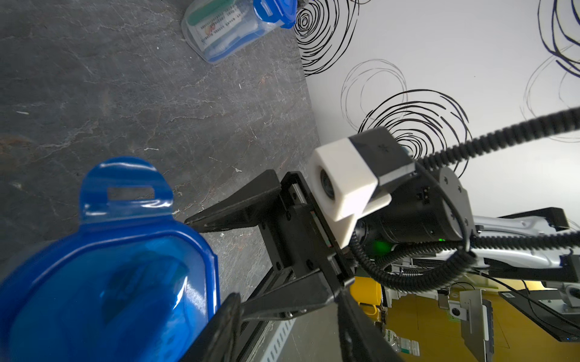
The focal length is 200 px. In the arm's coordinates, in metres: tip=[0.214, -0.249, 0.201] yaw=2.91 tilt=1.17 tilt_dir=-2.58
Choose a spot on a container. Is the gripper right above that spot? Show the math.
Container: pixel (222, 25)
Going straight down, the gripper lands at: (222, 286)
Gap right in the image ≈ 0.043 m
Gap up in the image ≈ 0.275 m
Image right, in the arm's axes = (cos(yaw), sin(yaw)) = (cos(2.91), sin(2.91)) = (-0.973, 0.230)
Image up, in the arm's axes = (-sin(yaw), cos(yaw)) = (-0.230, -0.973)
Move = gap right × image right + gap up × image up = 0.043 × (-0.973, 0.230) + 0.275 × (-0.230, -0.973) = (-0.105, -0.258) m
Target = tip + move = (0.214, -0.249) + (-0.105, -0.258) = (0.109, -0.507) m
Length of the move = √((-0.105)² + (-0.258)²) = 0.279 m
Lined up (within 0.02 m)? 0.279 ≥ 0.02, so no
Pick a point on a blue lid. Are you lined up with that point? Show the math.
Blue lid: pixel (278, 11)
Going straight down, the gripper lands at: (222, 286)
Gap right in the image ≈ 0.059 m
Gap up in the image ≈ 0.260 m
Image right, in the arm's axes = (cos(yaw), sin(yaw)) = (cos(2.91), sin(2.91)) = (-0.973, 0.230)
Image up, in the arm's axes = (-sin(yaw), cos(yaw)) = (-0.230, -0.973)
Move = gap right × image right + gap up × image up = 0.059 × (-0.973, 0.230) + 0.260 × (-0.230, -0.973) = (-0.117, -0.239) m
Target = tip + move = (0.214, -0.249) + (-0.117, -0.239) = (0.097, -0.488) m
Length of the move = √((-0.117)² + (-0.239)²) = 0.266 m
Lined up (within 0.02 m)? 0.266 ≥ 0.02, so no
